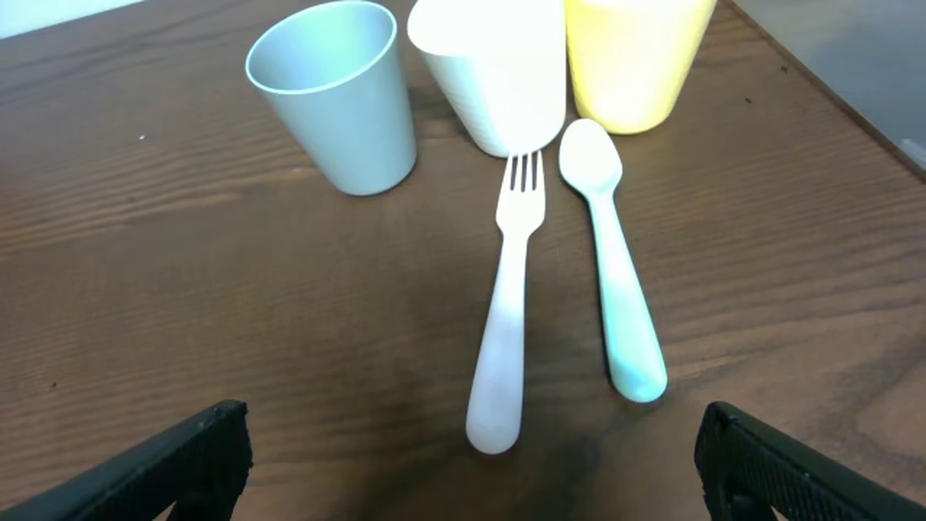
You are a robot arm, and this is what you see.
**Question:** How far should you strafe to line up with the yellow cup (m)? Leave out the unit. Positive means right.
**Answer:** 0.077

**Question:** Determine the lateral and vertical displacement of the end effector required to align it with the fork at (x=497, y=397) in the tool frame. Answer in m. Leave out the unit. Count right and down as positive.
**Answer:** [0.013, 0.062]

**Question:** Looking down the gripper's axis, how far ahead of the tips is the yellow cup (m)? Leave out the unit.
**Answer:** 0.170

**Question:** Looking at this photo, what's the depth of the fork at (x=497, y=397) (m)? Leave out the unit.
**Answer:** 0.192

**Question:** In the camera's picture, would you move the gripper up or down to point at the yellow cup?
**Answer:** up

